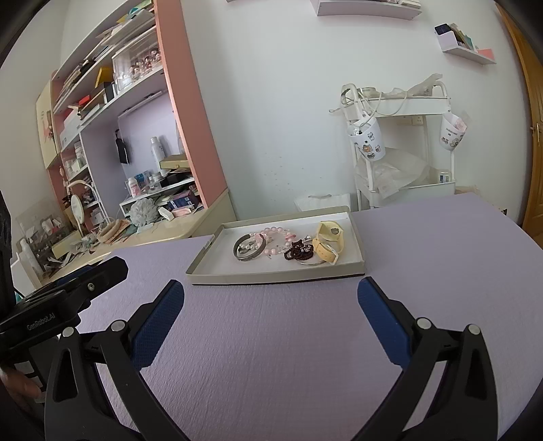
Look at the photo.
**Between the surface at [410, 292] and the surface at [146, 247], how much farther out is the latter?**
About 33.0 cm further away.

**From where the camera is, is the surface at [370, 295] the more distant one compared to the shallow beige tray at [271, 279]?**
No

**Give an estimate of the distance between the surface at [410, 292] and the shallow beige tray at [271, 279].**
The distance is about 20.1 cm.

